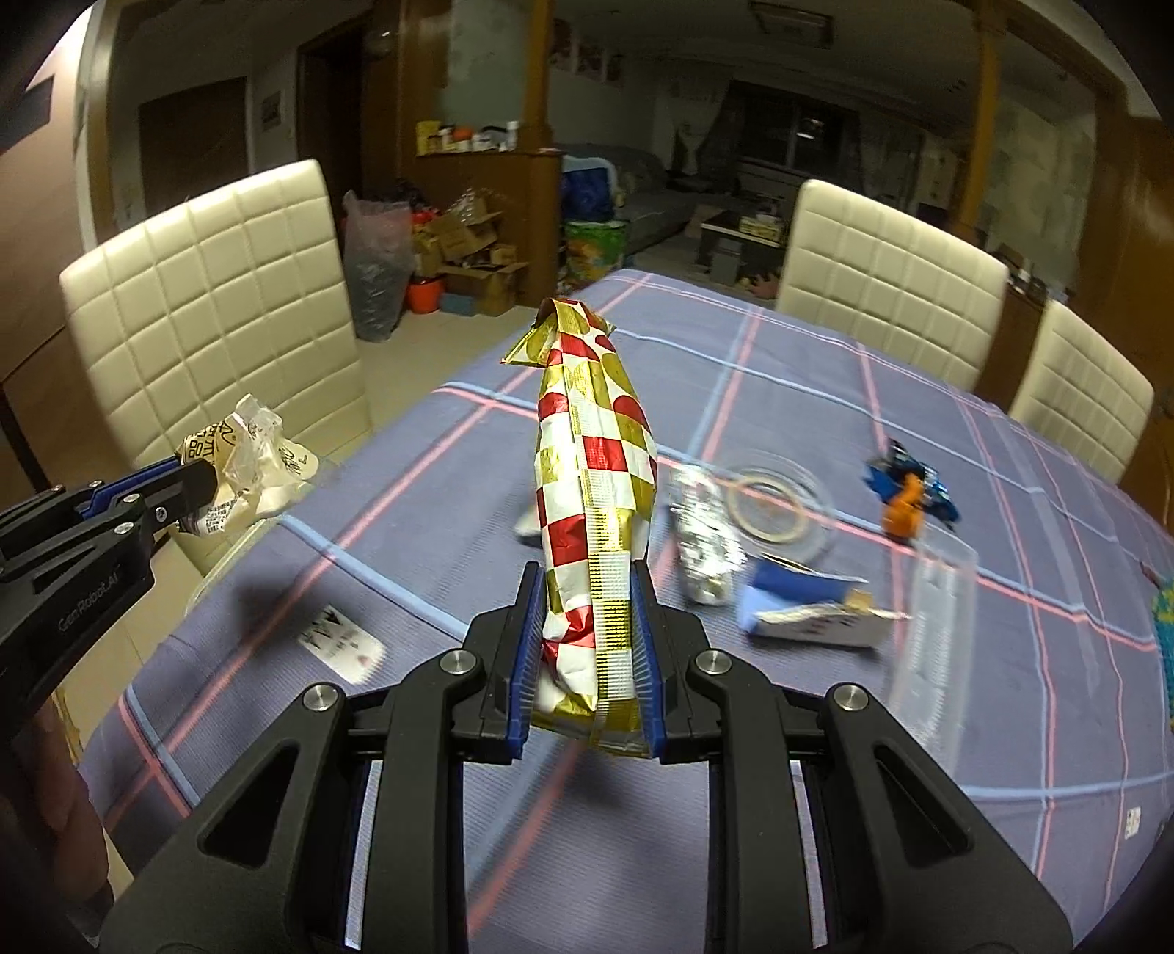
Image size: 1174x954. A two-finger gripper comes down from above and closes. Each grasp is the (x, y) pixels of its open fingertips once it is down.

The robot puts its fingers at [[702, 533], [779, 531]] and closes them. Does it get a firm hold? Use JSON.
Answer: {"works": false, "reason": "finger_hits_object"}

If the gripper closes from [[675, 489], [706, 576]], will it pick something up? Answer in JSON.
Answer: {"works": false, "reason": "finger_hits_object"}

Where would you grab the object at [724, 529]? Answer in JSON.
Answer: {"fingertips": [[664, 483], [735, 605]]}

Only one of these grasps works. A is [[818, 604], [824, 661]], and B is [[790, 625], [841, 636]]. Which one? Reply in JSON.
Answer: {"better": "A", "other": "too_narrow"}

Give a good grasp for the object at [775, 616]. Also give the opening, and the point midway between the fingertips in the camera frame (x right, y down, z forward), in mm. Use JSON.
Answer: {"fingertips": [[787, 594], [804, 673]], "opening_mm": 46, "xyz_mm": [105, 81, 199]}

